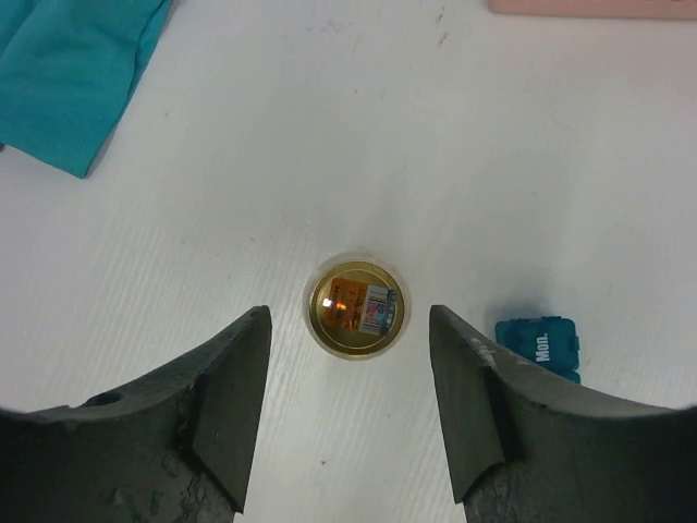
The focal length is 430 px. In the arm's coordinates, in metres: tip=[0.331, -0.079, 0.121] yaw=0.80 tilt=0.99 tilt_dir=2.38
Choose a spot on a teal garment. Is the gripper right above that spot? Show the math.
Teal garment: at (73, 55)
Spot straight below the gripper: (350, 312)
Error right in the picture ≈ -0.163 m
Error up in the picture ≈ 0.150 m
Picture right, in the arm's axes = (cos(yaw), sin(yaw)) = (cos(0.80), sin(0.80)) = (0.697, 0.717)
Picture up, in the arm's axes = (-sin(yaw), cos(yaw)) = (-0.717, 0.697)
Move = error right × picture right + error up × picture up = -0.163 × (0.697, 0.717) + 0.150 × (-0.717, 0.697) = (-0.221, -0.012) m
New position = tip + move = (0.331, -0.079) + (-0.221, -0.012) = (0.110, -0.091) m
Length of the move = √((-0.221)² + (-0.012)²) = 0.221 m
Lined up (within 0.02 m)? 0.221 ≥ 0.02, so no
